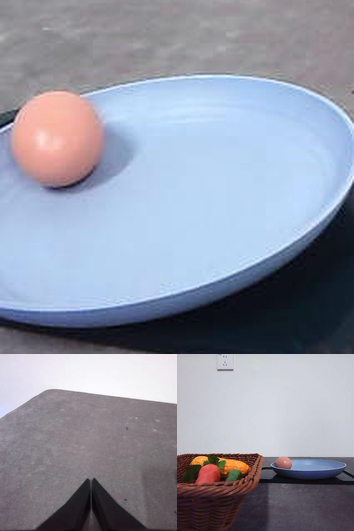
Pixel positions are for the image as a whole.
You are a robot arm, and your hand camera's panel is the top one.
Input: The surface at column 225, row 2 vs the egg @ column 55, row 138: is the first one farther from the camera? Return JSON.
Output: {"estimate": true}
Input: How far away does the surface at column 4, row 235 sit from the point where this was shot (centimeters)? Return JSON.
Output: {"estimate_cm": 36.8}
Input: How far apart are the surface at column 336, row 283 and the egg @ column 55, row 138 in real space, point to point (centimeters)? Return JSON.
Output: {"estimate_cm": 15.6}
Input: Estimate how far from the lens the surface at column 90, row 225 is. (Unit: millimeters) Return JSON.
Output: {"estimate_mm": 366}
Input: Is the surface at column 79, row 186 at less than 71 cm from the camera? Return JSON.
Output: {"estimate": true}
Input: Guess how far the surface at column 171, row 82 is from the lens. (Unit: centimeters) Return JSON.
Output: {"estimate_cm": 43.5}
